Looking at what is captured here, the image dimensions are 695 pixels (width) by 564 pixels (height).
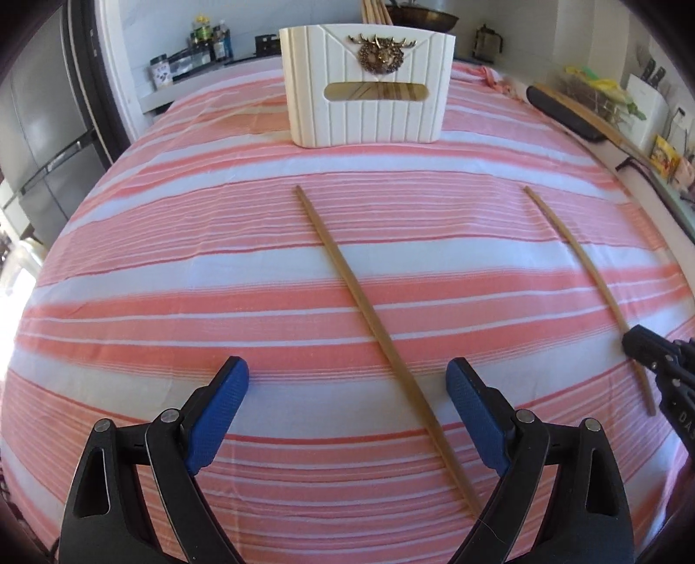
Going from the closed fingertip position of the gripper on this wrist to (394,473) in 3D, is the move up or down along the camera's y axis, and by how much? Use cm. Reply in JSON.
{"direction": "down", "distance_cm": 4.0}

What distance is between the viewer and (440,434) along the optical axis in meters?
0.096

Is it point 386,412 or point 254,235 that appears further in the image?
point 254,235

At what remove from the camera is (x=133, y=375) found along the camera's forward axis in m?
0.108

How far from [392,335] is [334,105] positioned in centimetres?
19.9

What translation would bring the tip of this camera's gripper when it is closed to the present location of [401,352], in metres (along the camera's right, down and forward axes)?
(0.026, -0.005, -0.012)

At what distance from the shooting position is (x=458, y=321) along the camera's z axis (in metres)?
0.127

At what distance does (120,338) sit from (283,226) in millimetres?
132

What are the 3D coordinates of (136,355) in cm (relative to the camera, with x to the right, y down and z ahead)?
(-11.9, 3.9, 11.5)

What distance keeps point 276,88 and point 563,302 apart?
543 millimetres

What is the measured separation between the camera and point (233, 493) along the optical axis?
0.080m

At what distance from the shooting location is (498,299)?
0.437 ft

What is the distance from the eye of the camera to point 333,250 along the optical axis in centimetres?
15.3

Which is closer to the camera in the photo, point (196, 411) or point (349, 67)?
point (196, 411)

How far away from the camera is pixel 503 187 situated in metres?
0.198

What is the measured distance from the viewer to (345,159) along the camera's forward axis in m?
0.216

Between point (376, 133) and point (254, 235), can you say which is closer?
point (254, 235)

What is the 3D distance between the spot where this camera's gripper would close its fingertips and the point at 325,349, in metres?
0.014

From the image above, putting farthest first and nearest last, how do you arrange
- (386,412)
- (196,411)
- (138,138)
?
(138,138), (386,412), (196,411)

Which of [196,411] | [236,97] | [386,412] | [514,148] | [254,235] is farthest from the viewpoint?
[236,97]

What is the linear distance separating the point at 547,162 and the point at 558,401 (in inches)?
11.79

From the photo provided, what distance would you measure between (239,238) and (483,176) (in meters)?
0.211

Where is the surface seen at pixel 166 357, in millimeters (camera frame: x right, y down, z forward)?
(-95, 38, 116)

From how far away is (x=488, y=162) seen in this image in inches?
8.74

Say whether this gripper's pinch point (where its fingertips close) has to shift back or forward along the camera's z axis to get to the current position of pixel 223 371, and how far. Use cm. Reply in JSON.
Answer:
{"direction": "back", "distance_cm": 3.5}

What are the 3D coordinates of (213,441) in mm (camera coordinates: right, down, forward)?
(-44, 52, 71)

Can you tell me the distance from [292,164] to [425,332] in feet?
0.580
